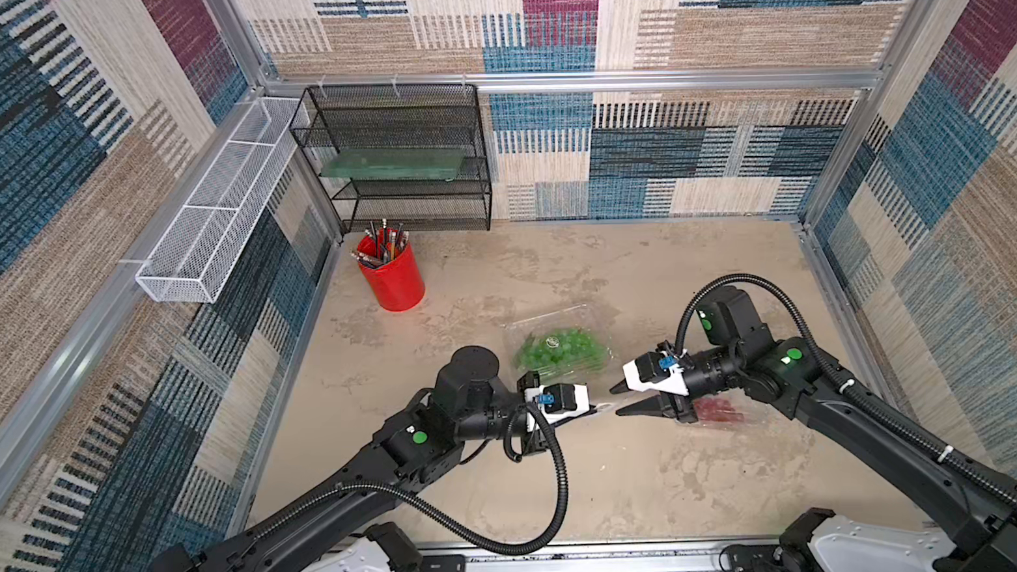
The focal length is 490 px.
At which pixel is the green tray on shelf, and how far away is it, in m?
(359, 164), 1.000 m
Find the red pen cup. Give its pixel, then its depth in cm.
(388, 263), 97.1 cm
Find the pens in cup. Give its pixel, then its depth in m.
(383, 246), 1.008 m
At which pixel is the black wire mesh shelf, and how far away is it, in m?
(381, 153), 1.092 m
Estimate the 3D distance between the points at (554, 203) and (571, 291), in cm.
25.7
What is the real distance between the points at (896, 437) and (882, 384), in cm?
63.6
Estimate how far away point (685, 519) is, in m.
0.808
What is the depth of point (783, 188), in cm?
120.9
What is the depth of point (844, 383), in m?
0.519
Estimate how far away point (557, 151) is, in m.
1.121
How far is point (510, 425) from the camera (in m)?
0.616
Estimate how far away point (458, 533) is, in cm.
49.5
